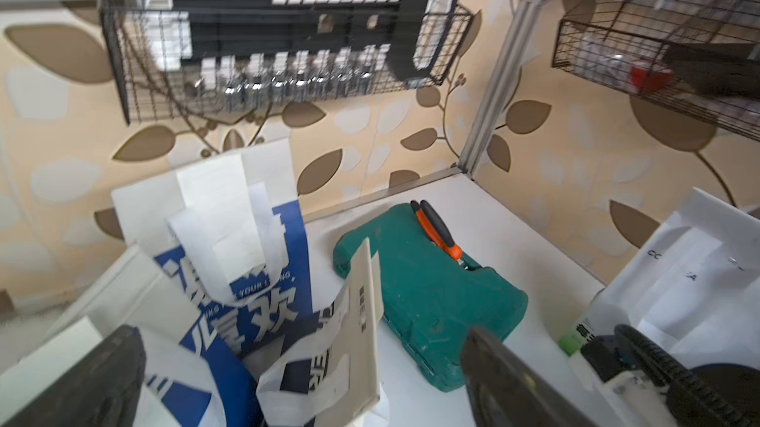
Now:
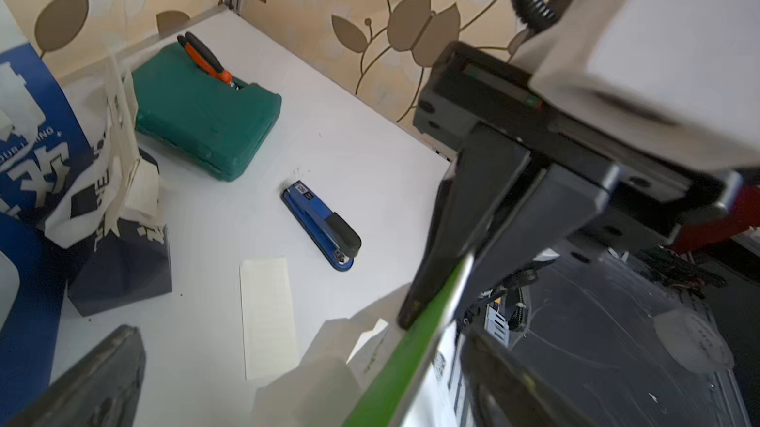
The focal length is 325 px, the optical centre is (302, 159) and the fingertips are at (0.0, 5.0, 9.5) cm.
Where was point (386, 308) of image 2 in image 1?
out of view
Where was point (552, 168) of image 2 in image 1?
out of view
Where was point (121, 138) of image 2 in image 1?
[359, 339]
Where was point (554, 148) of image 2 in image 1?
out of view
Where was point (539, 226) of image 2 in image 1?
out of view
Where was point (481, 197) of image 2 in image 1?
out of view
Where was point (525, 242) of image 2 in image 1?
out of view
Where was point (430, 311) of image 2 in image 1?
out of view
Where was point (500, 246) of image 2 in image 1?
out of view
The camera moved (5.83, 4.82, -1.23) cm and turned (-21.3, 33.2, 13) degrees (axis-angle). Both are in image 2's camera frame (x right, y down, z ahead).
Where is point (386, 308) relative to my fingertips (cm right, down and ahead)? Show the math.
Match in image 1: out of view, so can't triangulate
Depth ≈ 15.2 cm
Right of the camera ≈ 4.0 cm
Down from the camera ≈ 6.5 cm
From the fingertips = (right, down, depth) - fingertips = (4.0, 6.5, 15.2) - (0.0, 5.0, 9.5) = (4.0, 1.5, 5.7) cm
Between the fingers? no
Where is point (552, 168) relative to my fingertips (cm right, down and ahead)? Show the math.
Match in image 1: out of view, so can't triangulate
Depth ≈ 12.4 cm
Right of the camera = (x - centre x) * depth / focal length = (552 - 302) * 12.4 / 325 = 9.5 cm
Down from the camera = (y - centre y) * depth / focal length = (168 - 159) * 12.4 / 325 = 0.3 cm
From the fingertips = (right, down, depth) - fingertips = (9.5, 0.3, 12.4) - (0.0, 5.0, 9.5) = (9.5, -4.7, 2.9) cm
Between the fingers? no
